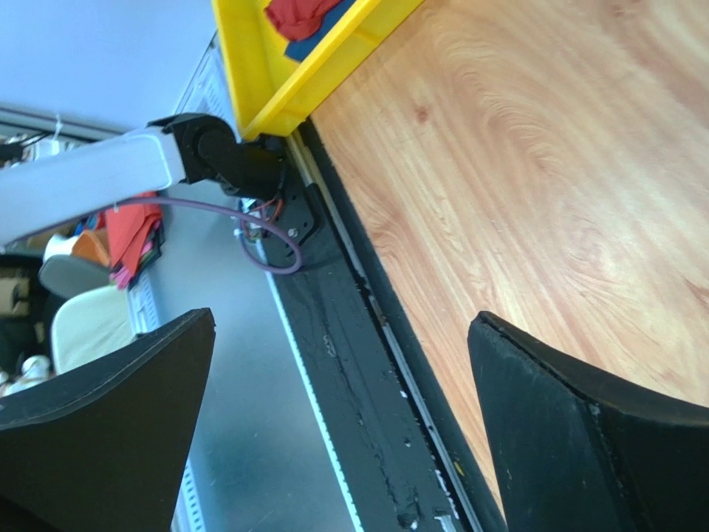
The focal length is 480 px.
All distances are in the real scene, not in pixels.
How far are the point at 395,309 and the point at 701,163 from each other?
0.26 m

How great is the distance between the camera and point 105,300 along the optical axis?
1508mm

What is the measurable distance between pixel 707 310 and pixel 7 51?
851 mm

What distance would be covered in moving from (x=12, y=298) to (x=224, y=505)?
146.51 inches

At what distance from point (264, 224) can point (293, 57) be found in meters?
0.20

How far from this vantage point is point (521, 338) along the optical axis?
115 mm

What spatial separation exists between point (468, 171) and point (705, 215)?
16.9cm

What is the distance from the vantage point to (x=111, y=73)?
2.418 ft

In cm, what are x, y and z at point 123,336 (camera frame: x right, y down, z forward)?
(-73.7, 22.6, 149.3)

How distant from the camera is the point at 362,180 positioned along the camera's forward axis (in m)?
0.49

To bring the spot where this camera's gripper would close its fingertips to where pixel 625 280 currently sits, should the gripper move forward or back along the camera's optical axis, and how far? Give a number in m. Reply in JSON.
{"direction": "forward", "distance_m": 0.164}

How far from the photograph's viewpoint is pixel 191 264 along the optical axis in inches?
30.12

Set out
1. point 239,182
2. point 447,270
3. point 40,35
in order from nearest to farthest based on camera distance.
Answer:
point 447,270, point 239,182, point 40,35

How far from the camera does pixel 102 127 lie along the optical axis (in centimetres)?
80.6

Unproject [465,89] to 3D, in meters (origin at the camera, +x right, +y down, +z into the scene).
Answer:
(0.094, -0.149, 0.405)

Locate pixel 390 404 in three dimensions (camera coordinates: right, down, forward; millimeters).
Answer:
(34, 131, 451)

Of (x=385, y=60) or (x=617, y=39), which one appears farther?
(x=385, y=60)

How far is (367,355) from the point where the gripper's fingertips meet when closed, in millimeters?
333

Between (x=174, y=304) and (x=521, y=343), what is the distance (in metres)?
0.78

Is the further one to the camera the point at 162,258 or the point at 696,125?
the point at 162,258

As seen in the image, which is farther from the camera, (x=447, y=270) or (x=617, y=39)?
(x=447, y=270)

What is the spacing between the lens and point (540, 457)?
9.6cm

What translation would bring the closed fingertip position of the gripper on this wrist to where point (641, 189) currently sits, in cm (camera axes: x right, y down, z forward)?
(18.9, -6.6, 15.9)

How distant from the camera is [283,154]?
1.883ft

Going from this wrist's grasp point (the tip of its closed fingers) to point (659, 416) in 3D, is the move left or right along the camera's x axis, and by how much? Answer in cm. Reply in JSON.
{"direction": "right", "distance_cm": 4.8}

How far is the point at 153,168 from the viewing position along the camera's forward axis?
465 mm

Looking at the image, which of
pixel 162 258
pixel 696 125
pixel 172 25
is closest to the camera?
pixel 696 125
